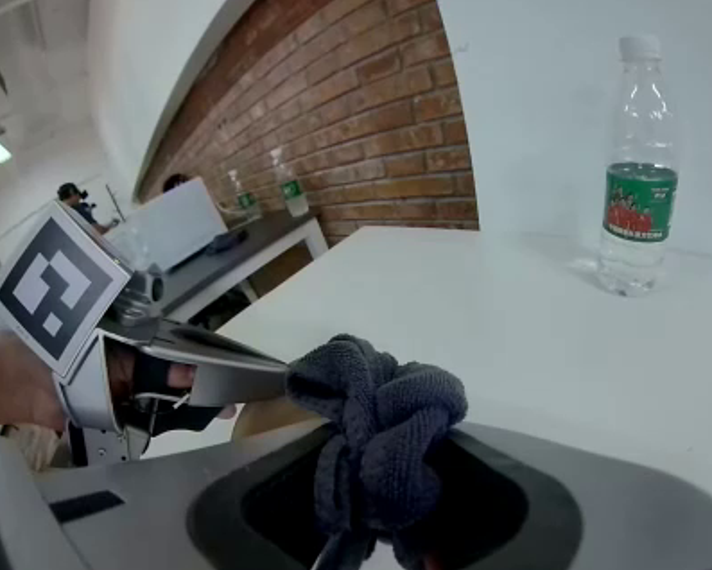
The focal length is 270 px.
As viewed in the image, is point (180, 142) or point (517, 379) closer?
point (517, 379)

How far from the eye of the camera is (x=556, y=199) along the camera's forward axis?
27.9cm

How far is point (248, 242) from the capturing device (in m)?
0.840

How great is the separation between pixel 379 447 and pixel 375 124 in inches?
26.69

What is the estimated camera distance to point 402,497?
0.072 meters

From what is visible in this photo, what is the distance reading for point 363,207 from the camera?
2.557 ft

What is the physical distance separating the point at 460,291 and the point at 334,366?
0.225 m

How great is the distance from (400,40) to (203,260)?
0.840 metres

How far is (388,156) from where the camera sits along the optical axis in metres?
0.626

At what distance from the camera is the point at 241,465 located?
0.069 meters

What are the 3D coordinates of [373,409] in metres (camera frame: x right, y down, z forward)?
(0.006, 0.045, 0.093)

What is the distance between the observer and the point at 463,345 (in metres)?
0.225

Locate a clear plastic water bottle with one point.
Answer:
(632,172)

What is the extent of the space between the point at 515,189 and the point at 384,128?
0.395m

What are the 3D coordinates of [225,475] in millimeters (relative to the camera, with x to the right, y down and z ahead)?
(-37, 52, 63)

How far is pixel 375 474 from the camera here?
7.6 centimetres

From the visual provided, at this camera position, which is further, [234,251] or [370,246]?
[234,251]

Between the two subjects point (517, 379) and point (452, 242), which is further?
point (452, 242)
